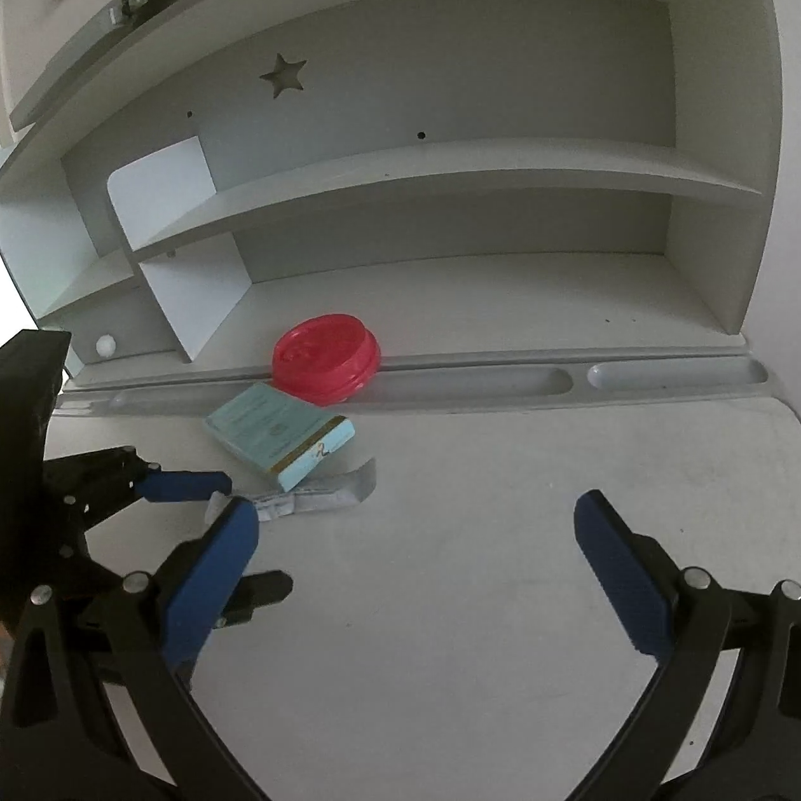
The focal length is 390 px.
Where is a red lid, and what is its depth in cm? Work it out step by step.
Position in the image: (343, 363)
Opposite edges: (277, 389), (370, 333)
Size in the image = sqrt((370 - 277)**2 + (389 - 333)**2) = 109 px
True size ~ 7.5 cm
Depth = focal length * true size / size in the image = 390 * 7.5 / 109 = 26.8 cm
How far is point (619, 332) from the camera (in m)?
0.25
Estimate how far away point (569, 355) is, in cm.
24.0
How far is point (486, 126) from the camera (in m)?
0.29
